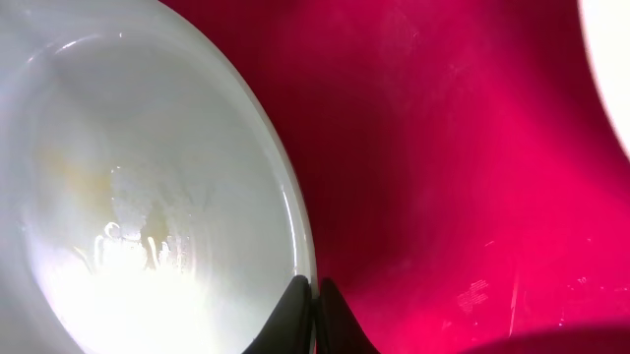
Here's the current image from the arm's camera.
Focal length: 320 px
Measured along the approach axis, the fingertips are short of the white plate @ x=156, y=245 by 3.4 centimetres.
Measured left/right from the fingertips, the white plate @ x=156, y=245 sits 6.4 centimetres to the left.
